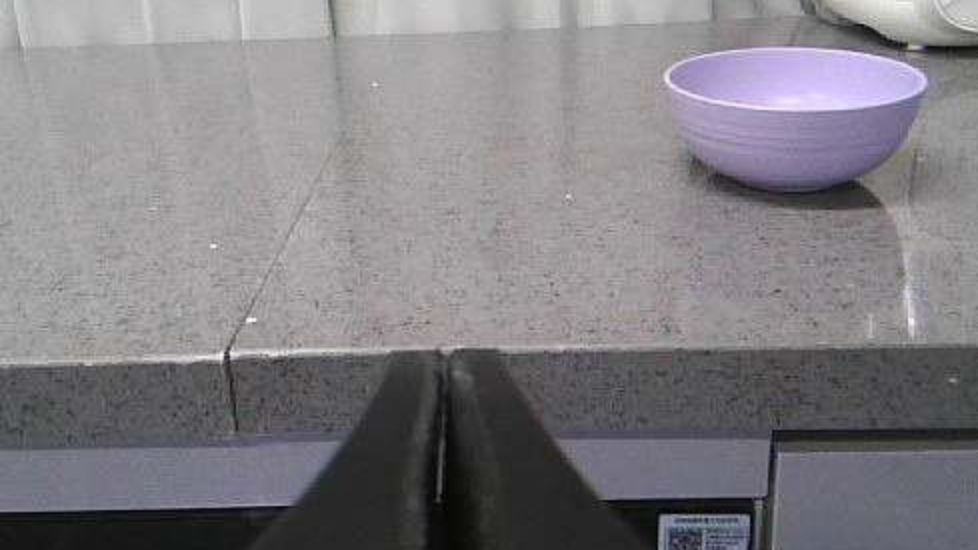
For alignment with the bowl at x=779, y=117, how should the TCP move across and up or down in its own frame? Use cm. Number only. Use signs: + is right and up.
[16.7, -8.0]

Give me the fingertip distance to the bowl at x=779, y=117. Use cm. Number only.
41.2

